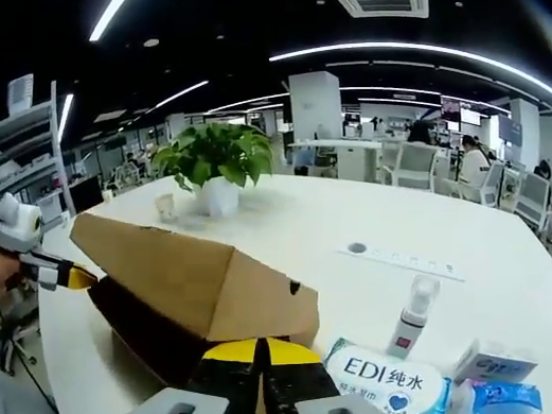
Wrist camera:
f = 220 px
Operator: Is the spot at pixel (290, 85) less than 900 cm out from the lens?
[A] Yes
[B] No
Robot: [A]
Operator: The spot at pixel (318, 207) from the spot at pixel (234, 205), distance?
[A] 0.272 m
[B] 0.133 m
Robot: [A]
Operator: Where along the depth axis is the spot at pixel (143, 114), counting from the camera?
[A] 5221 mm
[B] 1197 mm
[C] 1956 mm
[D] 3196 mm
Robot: [A]
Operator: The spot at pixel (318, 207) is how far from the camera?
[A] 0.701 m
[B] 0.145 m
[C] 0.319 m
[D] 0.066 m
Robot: [A]
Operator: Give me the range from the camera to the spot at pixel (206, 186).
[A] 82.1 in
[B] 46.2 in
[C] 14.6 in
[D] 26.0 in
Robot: [D]
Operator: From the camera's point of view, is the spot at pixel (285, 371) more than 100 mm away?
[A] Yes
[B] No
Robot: [B]
